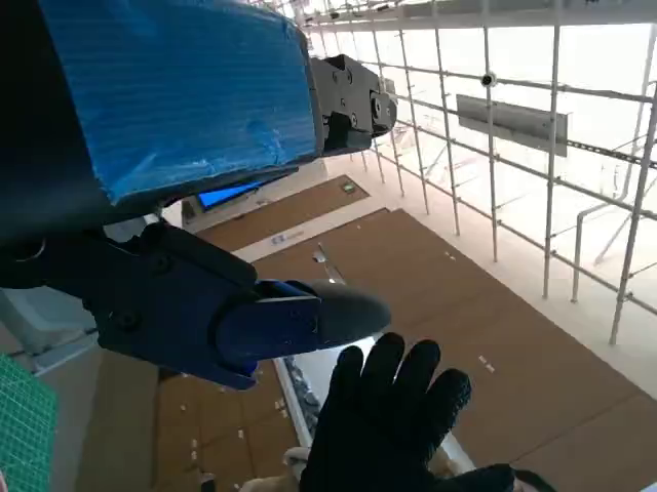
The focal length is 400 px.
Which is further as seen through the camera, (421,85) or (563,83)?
(421,85)

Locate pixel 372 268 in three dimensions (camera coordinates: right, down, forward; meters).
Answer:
(0.356, 0.155, 3.200)

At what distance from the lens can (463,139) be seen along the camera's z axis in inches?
136.57

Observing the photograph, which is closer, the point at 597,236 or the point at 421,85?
the point at 597,236

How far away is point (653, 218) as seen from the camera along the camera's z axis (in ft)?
7.624

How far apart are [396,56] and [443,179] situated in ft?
4.191

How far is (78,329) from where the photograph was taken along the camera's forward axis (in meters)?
1.047

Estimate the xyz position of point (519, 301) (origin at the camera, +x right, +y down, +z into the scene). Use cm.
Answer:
(124.0, 34.4, 257.8)

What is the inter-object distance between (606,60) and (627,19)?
294 millimetres

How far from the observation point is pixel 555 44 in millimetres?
2384

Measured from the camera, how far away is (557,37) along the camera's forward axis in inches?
92.65

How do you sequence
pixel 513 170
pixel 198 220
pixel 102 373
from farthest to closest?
pixel 198 220, pixel 513 170, pixel 102 373

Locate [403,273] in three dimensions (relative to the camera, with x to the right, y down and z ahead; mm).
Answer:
(583, 188, 3063)

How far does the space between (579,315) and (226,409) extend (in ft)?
7.632

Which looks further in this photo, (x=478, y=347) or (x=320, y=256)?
(x=320, y=256)

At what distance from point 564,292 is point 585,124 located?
1123mm

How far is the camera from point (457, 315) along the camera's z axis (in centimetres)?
260.2

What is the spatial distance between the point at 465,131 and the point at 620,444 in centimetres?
250.0

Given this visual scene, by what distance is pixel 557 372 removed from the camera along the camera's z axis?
83.52 inches

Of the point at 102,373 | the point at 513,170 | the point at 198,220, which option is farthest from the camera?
the point at 198,220

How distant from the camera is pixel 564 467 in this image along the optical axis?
1.753 metres

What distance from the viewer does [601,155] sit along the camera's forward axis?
248.5 cm

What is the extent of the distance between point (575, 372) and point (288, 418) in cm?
157.7
